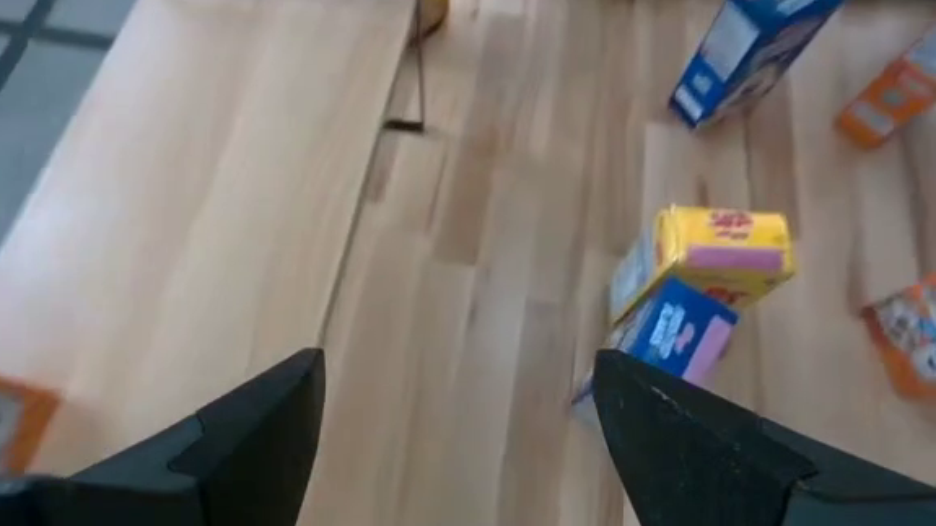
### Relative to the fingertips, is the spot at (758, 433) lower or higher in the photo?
The spot at (758, 433) is lower in the photo.

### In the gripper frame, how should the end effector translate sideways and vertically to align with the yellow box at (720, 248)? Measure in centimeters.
To center the yellow box at (720, 248) on the tool axis, the gripper moves 16.5cm right and 3.0cm down.

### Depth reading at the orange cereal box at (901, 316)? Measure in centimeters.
The camera is 38.1cm from the orange cereal box at (901, 316).

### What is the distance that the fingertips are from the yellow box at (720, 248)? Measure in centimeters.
Distance is 25.9cm.

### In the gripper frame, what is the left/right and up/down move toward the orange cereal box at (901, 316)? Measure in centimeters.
Aligning the claw with the orange cereal box at (901, 316) in gripper coordinates takes 34.2cm right and 9.8cm down.

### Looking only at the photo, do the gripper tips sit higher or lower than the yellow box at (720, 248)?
In the photo, the gripper tips appear lower than the yellow box at (720, 248).

